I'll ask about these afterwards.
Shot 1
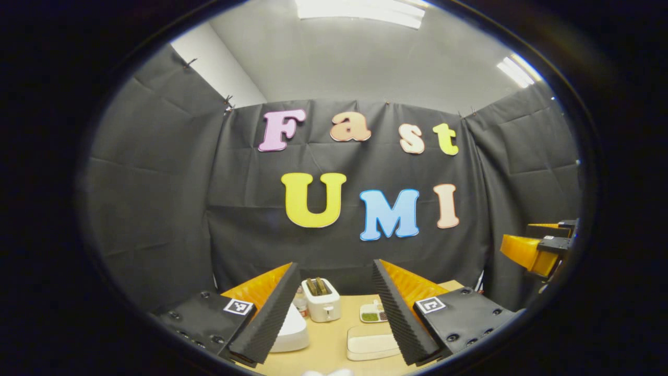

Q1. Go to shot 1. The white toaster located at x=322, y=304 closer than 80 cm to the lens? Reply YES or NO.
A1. YES

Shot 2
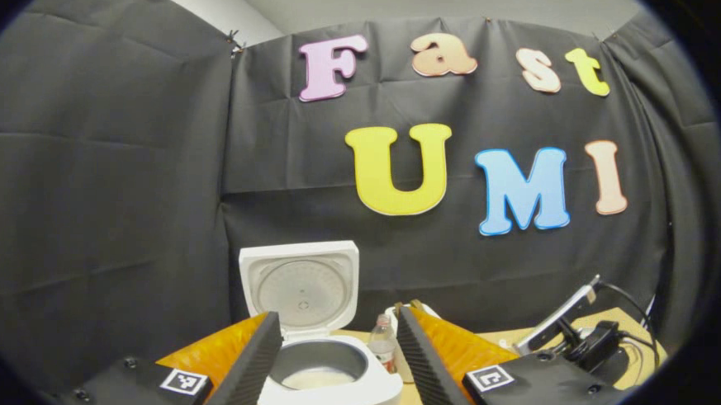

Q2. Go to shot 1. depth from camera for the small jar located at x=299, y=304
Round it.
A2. roughly 53 cm

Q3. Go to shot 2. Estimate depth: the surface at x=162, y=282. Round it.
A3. roughly 66 cm

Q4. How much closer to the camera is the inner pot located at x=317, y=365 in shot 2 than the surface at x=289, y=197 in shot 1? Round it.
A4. 33 cm

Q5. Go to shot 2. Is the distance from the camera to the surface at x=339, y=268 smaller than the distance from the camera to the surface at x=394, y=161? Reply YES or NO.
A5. YES

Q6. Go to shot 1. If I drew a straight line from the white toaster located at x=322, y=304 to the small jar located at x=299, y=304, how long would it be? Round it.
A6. roughly 10 cm

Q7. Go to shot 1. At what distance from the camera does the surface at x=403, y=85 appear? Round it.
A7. roughly 180 cm

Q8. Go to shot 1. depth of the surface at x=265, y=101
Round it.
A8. roughly 235 cm

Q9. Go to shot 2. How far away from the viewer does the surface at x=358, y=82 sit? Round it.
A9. roughly 90 cm

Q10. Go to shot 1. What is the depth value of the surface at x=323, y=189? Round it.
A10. roughly 93 cm

